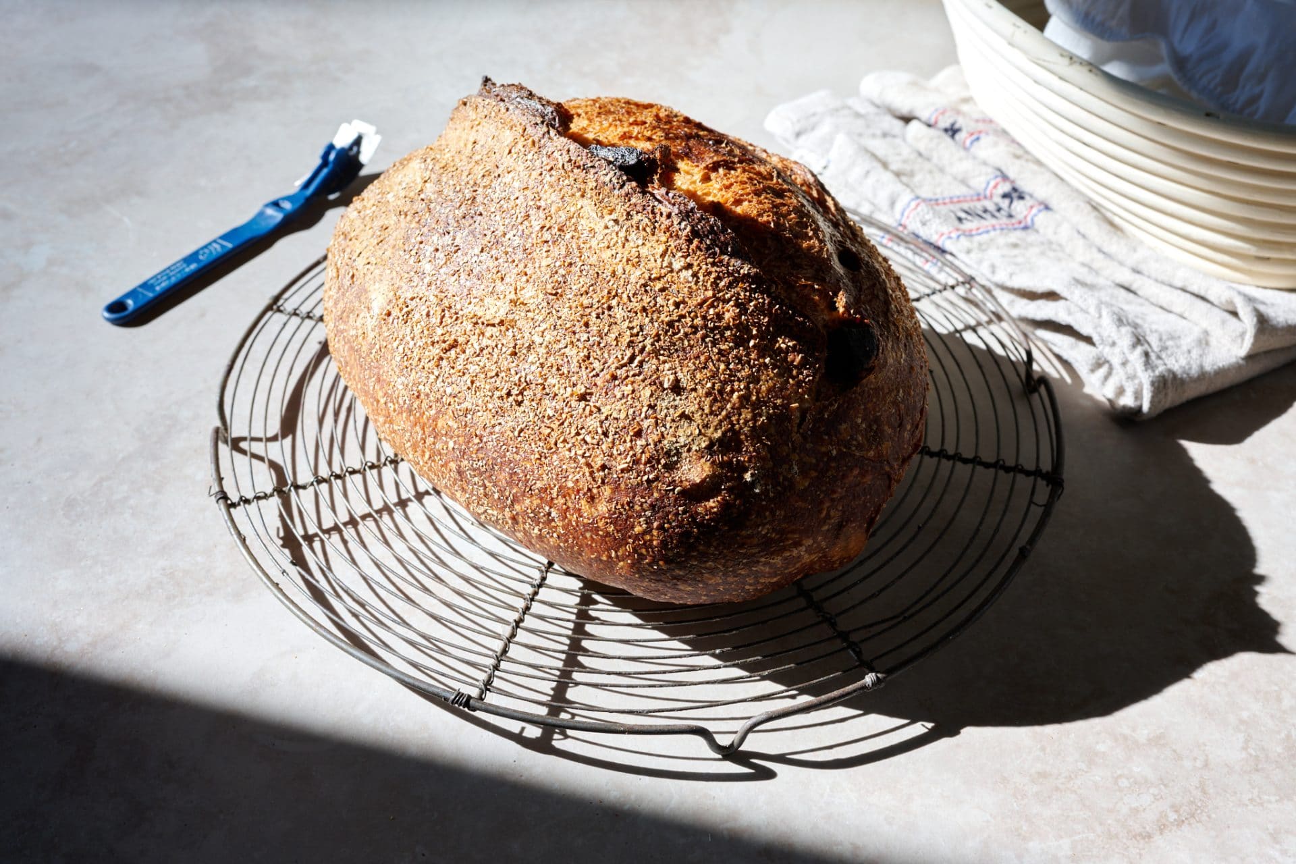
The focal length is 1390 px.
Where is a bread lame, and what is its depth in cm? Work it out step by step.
Position in the image: (257, 227)
Opposite edges: (109, 322), (381, 136)
Size in the image = sqrt((381 - 109)**2 + (322 - 136)**2) = 330 px
True size ~ 12.7 cm
Depth = focal length * true size / size in the image = 1390 * 12.7 / 330 = 53.5 cm
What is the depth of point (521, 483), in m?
0.372
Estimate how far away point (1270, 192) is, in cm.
45.2
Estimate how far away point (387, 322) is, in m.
0.395
